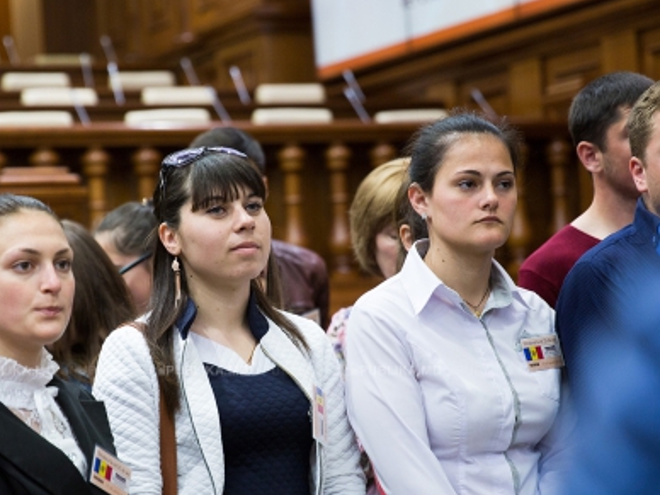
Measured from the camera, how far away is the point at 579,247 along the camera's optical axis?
131 inches

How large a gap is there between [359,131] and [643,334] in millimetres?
6673

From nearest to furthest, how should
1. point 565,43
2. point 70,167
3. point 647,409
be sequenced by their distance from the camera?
point 647,409 → point 70,167 → point 565,43

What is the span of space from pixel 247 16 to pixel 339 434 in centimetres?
835

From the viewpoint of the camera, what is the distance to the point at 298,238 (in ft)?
22.2

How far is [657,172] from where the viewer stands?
116 inches

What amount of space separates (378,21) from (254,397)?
740cm

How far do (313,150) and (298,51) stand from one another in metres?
3.75

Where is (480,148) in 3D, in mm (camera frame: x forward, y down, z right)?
(2980, -211, 322)

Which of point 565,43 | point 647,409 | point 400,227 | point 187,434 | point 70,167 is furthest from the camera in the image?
point 565,43

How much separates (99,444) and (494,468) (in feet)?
2.68

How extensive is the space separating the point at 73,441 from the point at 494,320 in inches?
37.9

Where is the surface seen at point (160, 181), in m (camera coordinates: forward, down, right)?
(2.97, -0.14, -0.37)

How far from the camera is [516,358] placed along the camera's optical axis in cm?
284

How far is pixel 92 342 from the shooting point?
3.20 meters

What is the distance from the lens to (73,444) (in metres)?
2.37

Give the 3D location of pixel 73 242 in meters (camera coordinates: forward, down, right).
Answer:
(3.23, -0.01, -0.61)

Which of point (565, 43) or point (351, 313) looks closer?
point (351, 313)

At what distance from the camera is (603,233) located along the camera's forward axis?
11.0ft

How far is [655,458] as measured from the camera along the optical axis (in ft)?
1.74

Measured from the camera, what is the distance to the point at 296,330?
9.46ft

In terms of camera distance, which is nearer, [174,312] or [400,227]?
[174,312]

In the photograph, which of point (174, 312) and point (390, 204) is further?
point (390, 204)
